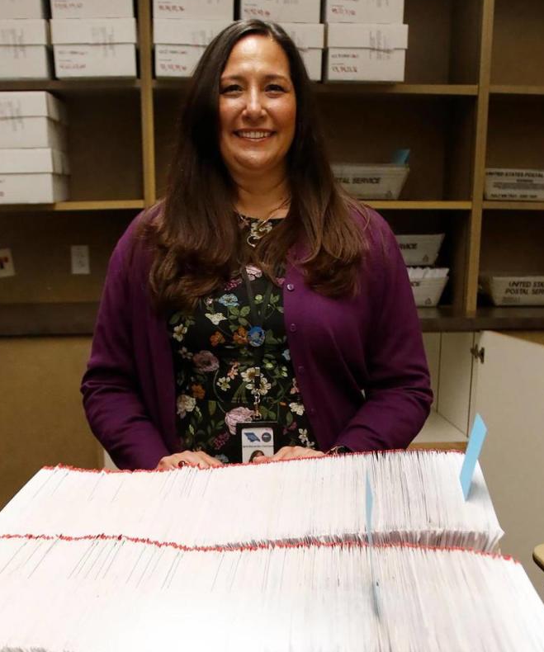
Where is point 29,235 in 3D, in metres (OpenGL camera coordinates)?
(-1.00, 0.37, -2.59)

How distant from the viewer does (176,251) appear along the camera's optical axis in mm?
1052

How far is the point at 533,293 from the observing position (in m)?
2.46

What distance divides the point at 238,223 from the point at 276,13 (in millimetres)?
1260

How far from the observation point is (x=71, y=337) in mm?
2097

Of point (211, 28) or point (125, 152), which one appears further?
point (125, 152)

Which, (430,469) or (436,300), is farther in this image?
(436,300)

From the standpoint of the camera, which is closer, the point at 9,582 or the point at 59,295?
the point at 9,582

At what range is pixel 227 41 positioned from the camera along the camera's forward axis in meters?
1.06

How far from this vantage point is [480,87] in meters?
2.26

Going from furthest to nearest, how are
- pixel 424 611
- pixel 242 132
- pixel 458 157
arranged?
pixel 458 157, pixel 242 132, pixel 424 611

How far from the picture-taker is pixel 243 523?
1.66ft

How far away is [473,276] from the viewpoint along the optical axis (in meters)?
2.35

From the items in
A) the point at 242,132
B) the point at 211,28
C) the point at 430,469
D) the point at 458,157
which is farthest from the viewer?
the point at 458,157

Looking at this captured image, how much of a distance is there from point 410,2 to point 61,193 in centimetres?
157

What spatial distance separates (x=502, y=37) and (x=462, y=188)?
0.72m

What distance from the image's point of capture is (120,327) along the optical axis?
1.08 meters

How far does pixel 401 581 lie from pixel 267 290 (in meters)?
0.70

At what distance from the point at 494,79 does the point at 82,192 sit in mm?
1759

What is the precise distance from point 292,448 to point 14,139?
5.69 ft

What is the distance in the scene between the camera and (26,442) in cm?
216

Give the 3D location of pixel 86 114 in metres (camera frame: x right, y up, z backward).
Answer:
(-0.74, 0.84, -2.52)

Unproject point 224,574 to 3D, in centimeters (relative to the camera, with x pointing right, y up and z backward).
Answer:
(-3, -17, -42)
